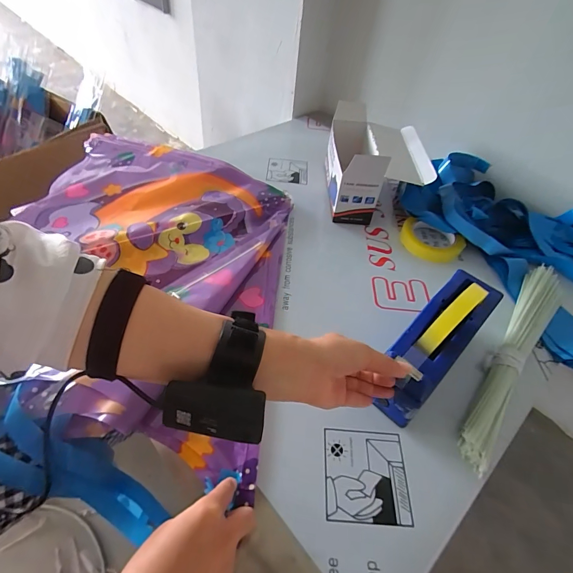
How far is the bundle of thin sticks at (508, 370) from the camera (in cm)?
48.9
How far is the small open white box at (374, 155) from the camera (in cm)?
68.9
